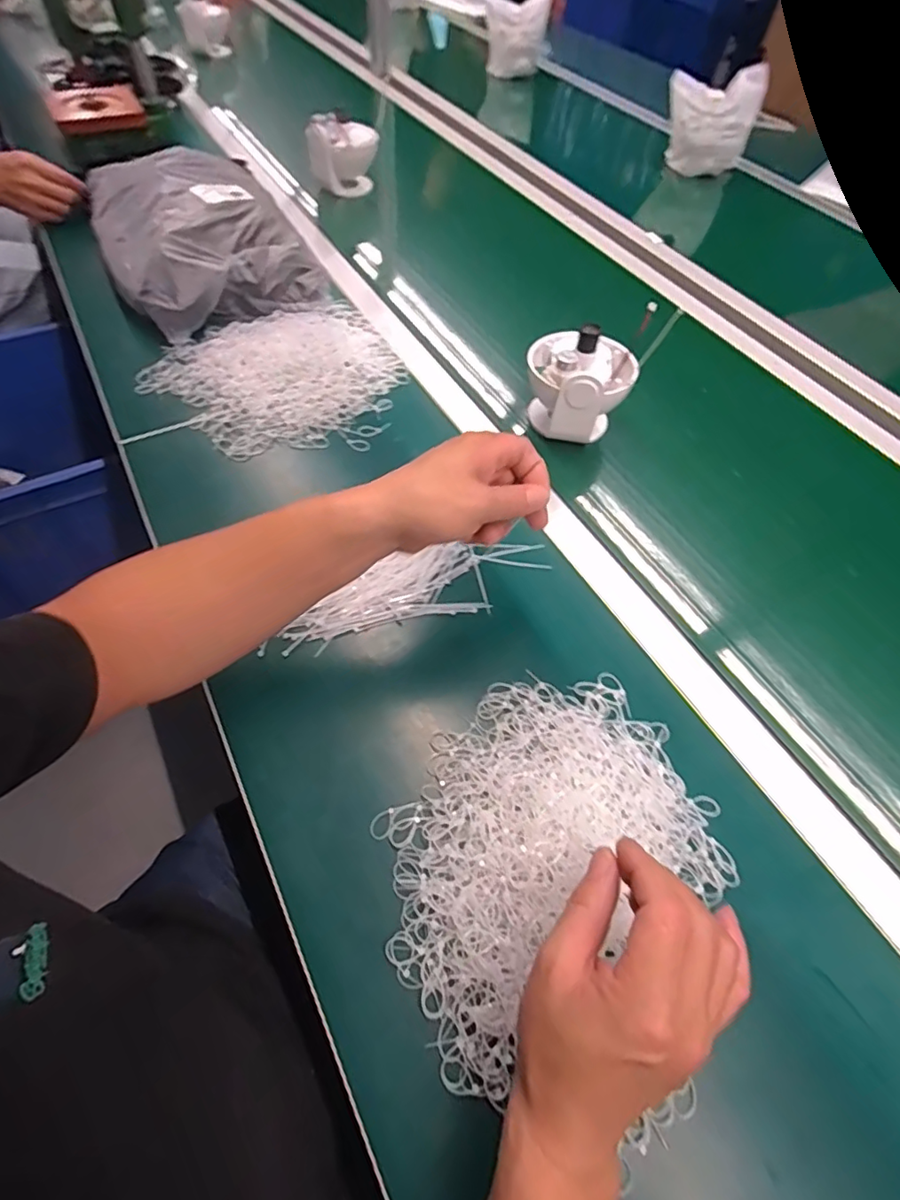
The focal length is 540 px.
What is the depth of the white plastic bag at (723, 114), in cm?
108.4
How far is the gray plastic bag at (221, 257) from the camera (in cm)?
77.3
